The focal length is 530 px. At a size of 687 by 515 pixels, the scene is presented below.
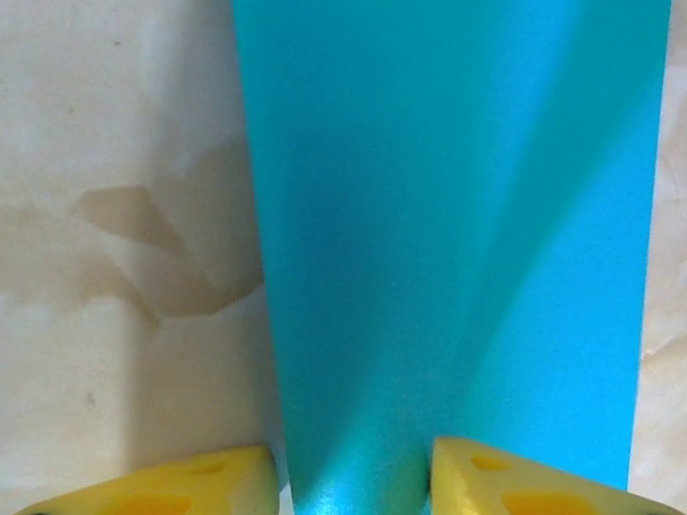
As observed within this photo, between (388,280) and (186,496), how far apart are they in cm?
4.5

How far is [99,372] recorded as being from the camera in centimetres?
7.6

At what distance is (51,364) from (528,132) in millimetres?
87

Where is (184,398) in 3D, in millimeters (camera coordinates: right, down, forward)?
(-25, 22, 82)

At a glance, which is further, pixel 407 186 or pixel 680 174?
pixel 680 174

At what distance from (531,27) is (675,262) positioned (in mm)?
70

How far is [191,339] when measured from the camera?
0.081 m

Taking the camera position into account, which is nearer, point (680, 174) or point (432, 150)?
point (432, 150)

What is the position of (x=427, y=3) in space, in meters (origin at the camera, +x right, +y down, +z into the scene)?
(0.013, -0.040, 0.083)

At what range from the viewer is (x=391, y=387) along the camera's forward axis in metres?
0.093

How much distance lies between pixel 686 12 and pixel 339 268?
9.3 centimetres

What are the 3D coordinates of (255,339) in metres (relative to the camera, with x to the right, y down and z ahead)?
(-0.014, 0.013, 0.085)

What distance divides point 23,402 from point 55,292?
16mm

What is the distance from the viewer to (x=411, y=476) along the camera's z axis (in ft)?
0.324

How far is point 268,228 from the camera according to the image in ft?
0.263

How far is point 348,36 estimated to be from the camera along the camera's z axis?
0.259 ft

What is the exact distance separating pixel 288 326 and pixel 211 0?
0.049 metres

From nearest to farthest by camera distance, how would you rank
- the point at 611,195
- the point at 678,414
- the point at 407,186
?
the point at 407,186
the point at 611,195
the point at 678,414

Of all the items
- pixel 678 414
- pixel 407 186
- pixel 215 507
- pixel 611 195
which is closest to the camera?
pixel 215 507

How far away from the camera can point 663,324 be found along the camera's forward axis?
0.418 feet

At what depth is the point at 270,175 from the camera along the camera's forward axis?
0.078 metres

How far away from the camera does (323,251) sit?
3.29 inches

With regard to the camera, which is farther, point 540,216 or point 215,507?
point 540,216
